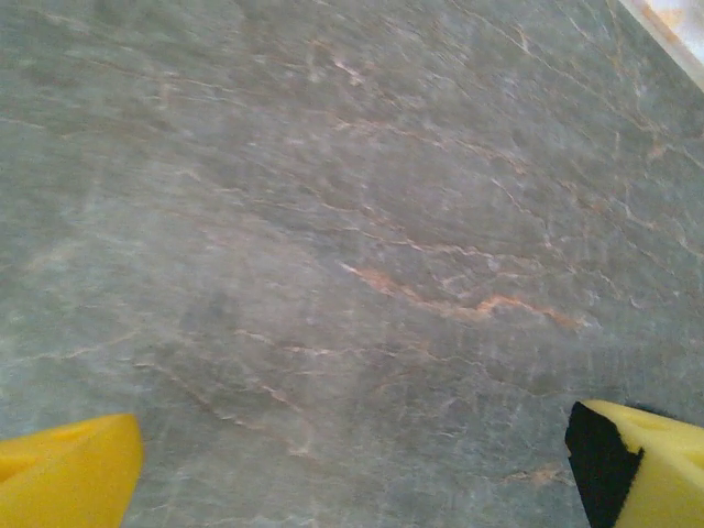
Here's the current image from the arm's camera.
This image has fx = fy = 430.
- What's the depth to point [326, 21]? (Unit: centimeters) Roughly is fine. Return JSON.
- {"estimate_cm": 26}
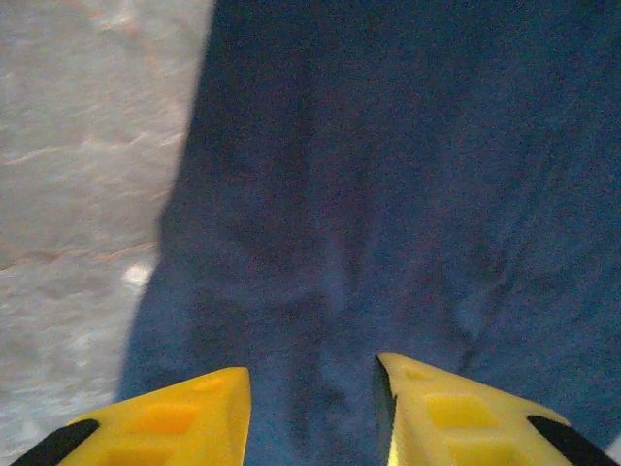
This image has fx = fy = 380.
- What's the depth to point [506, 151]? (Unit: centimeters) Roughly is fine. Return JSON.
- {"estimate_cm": 14}
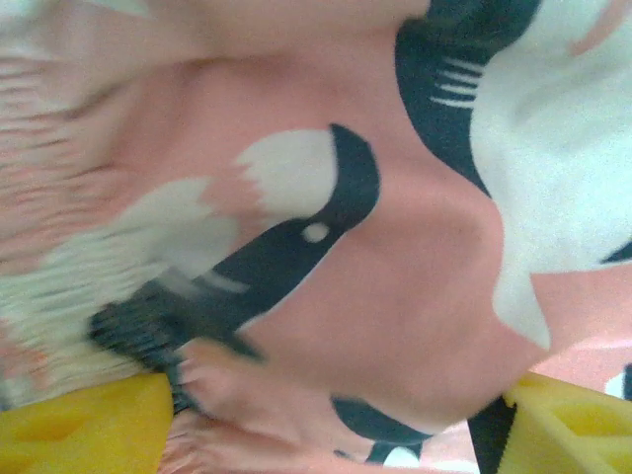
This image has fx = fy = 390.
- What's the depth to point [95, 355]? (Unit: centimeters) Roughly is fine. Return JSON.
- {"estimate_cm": 8}
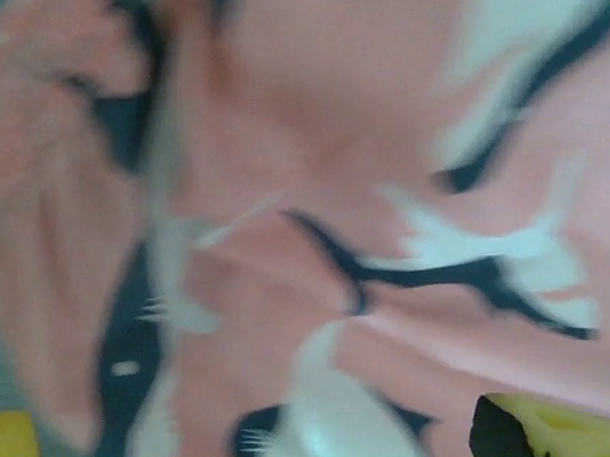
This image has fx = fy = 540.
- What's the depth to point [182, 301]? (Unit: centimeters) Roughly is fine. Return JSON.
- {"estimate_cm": 16}
